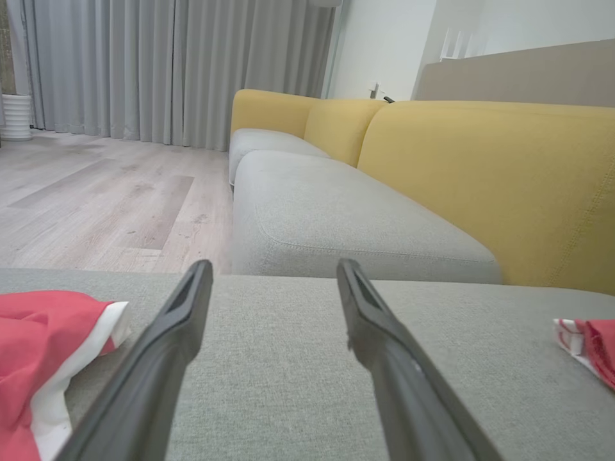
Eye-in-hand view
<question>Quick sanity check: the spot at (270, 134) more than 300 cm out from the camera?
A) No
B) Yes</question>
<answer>A</answer>
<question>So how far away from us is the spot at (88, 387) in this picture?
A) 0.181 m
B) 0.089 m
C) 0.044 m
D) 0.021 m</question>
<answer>A</answer>
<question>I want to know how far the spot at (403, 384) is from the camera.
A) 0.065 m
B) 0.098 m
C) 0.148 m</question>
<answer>A</answer>
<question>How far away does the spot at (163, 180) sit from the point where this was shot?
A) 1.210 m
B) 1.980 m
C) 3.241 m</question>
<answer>B</answer>
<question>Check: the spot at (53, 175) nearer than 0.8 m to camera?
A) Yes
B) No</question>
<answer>B</answer>
